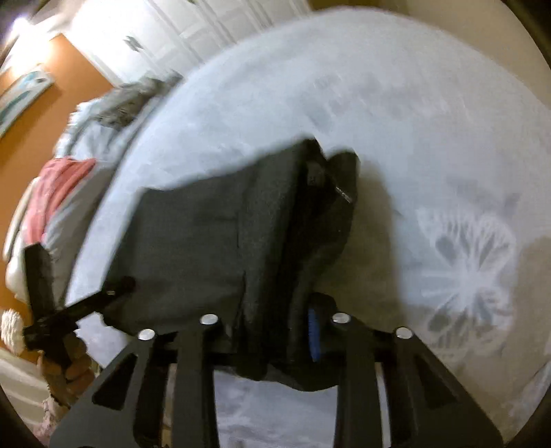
How much distance separates the camera from the spot at (328, 353) in millimeters? Leave out the unit.

63

What distance separates the pants at (213, 234) from the camera in millimeters? Leave out the unit.

195

Is the distance from the camera to the spot at (199, 241) smaller than the distance from the camera to the spot at (338, 333)?

No.

Tell me the distance from the viewpoint to the spot at (134, 115). I need it in millimeters. Leave out the unit.

1021

Which of the spot at (195, 116) or the spot at (319, 258) is the shorter distance from the camera?

spot at (319, 258)

Depth estimate for the spot at (103, 173), please. I need it in millimeters. Leave out the unit.

647

distance from the spot at (134, 115) to the pants at (213, 234) in millimeters? Leave out the unit.

1383

Tell me the distance between the spot at (199, 241) and the spot at (319, 258). I need it in millimeters. Leave out the unit.

129

